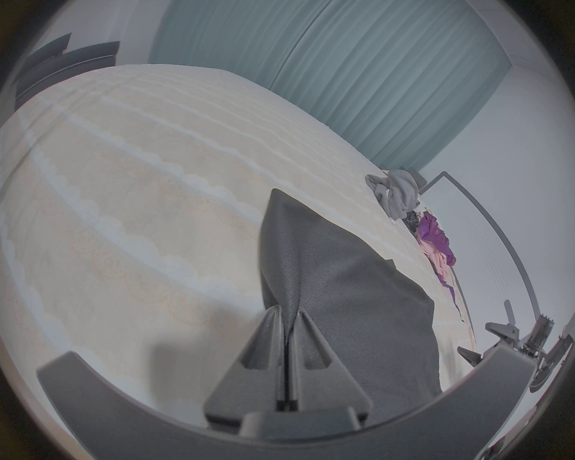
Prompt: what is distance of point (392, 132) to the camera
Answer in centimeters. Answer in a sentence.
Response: The range from the camera to point (392, 132) is 115.5 centimeters.

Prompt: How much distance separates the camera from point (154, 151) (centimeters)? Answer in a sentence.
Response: The camera sees point (154, 151) at a depth of 11.9 centimeters.

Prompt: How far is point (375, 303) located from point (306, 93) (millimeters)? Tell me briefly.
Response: Straight-line distance, point (375, 303) to point (306, 93): 1587 millimeters.

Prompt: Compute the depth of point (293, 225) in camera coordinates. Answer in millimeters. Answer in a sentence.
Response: The distance between the lens and point (293, 225) is 149 millimeters.

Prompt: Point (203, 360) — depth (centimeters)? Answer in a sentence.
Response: The range from the camera to point (203, 360) is 6.3 centimeters.

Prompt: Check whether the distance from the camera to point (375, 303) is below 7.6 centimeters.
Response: no

